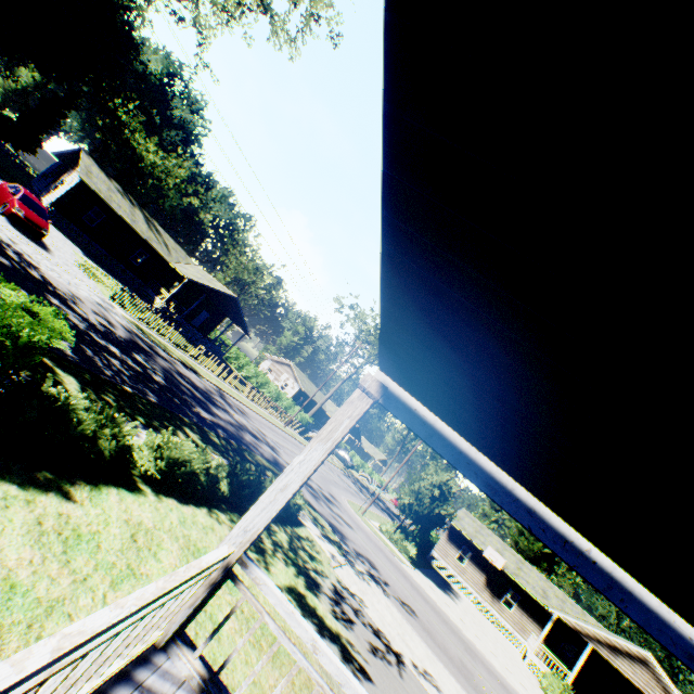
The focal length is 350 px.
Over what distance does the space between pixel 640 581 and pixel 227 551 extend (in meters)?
3.88

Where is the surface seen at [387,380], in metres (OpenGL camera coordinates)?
(0.48, -0.39, -4.09)

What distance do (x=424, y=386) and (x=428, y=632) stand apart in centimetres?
1605

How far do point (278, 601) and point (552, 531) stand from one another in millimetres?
2813

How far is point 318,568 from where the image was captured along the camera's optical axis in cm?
1093

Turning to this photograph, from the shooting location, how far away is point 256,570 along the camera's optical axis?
139 inches

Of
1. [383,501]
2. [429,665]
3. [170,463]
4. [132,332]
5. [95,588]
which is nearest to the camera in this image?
[95,588]

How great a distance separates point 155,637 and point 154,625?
253mm

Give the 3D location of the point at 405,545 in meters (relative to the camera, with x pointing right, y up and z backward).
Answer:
(4.26, -14.60, -25.45)

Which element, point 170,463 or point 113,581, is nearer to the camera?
point 113,581

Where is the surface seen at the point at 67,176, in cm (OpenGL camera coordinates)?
(-2506, 1533, -3114)

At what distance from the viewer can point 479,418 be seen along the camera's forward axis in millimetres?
2838

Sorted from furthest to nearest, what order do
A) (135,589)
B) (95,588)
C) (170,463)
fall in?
(170,463)
(135,589)
(95,588)

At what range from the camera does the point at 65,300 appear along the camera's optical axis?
13961mm

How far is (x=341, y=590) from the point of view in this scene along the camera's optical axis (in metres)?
10.9

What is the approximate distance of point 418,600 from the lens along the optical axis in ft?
57.8

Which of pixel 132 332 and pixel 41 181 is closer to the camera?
pixel 132 332

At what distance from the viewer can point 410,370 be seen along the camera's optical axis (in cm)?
321

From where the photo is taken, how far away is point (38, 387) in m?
5.64

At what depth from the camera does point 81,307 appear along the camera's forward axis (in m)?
15.0

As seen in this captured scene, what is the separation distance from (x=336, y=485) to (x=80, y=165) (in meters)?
34.8

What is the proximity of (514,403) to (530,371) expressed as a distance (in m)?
0.51

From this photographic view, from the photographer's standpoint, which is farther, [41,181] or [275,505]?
[41,181]
